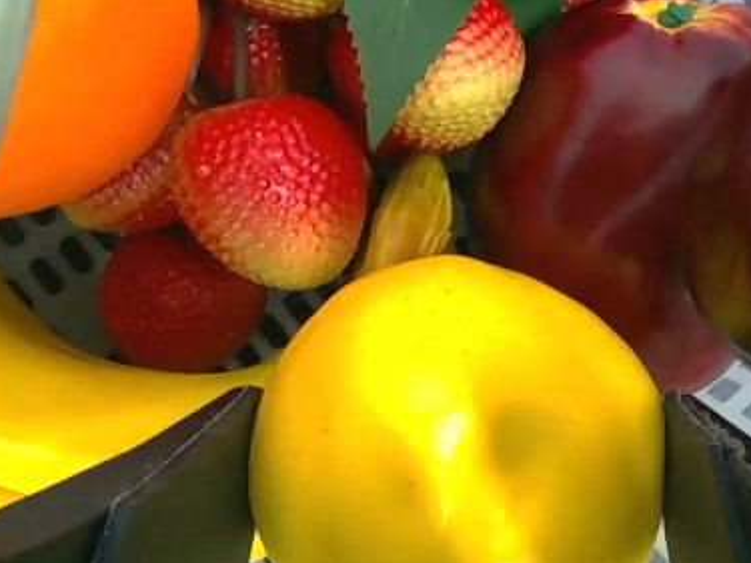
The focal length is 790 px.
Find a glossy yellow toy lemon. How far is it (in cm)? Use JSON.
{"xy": [457, 451], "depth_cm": 11.1}
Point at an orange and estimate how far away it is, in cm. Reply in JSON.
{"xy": [115, 37], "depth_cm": 11.3}
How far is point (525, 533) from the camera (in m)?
0.112
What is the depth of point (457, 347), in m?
0.117
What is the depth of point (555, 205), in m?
0.148
